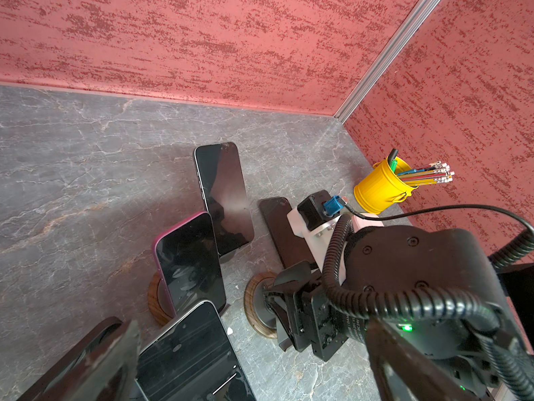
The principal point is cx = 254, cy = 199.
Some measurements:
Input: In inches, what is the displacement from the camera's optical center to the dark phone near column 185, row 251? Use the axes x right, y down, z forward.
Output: (-2.8, 2.0, 9.5)
